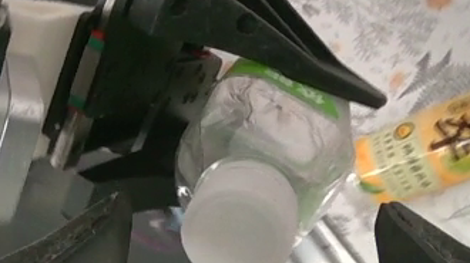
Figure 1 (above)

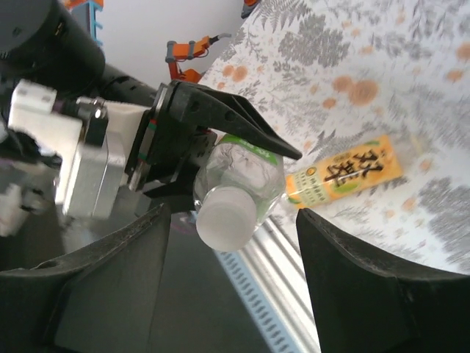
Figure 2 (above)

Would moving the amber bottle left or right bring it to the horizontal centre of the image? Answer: Left
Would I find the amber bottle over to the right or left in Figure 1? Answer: Right
